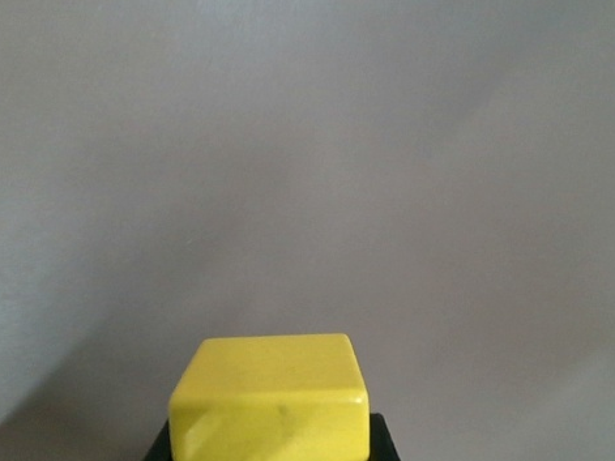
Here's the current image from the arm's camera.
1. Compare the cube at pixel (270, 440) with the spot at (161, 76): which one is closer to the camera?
The cube at pixel (270, 440).
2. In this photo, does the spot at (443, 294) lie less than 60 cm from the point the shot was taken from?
Yep.
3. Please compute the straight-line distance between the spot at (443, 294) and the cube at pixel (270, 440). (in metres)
Approximately 0.270 m.
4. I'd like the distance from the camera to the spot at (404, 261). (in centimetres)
Approximately 36.0 cm.
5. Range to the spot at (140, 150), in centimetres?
Approximately 30.7 cm.
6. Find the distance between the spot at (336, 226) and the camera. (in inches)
Approximately 13.5 in.
